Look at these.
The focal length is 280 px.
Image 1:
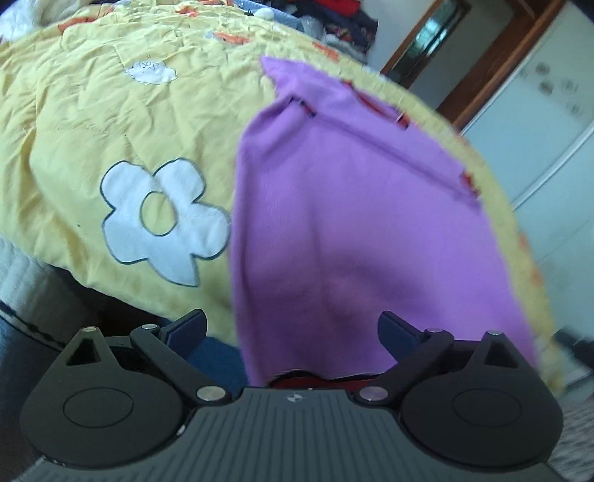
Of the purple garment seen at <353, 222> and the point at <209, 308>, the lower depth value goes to the point at <209, 308>.
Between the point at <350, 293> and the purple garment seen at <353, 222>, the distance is 2.7 inches.
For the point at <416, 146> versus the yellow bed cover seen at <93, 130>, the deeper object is the point at <416, 146>.
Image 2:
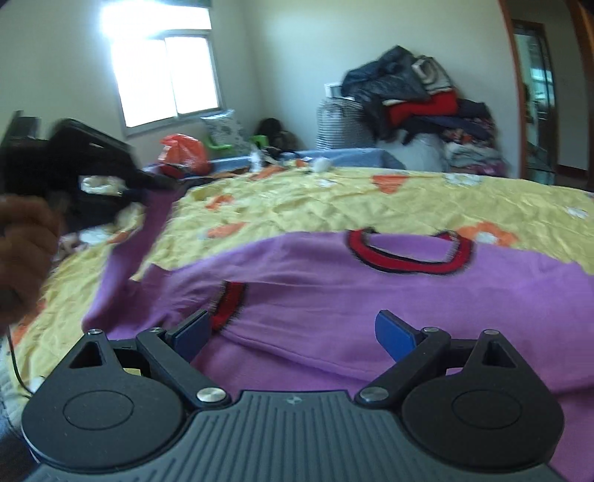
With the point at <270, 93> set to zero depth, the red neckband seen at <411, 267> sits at -97.6 inches.
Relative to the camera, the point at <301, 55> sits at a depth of 91.4 inches.
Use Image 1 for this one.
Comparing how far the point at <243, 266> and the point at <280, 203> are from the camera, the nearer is the point at <243, 266>.
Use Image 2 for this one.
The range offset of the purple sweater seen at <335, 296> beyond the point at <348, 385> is 3.4 inches.
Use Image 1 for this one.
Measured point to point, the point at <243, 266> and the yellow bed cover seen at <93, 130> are 6.9 inches apart.
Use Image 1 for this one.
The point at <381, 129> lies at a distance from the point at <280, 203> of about 11.3 inches.
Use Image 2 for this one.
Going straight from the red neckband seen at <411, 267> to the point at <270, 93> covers 120.9 inches.
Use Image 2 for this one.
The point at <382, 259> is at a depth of 12.2 inches.
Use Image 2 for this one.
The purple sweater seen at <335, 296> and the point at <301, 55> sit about 113.0 inches from each other.
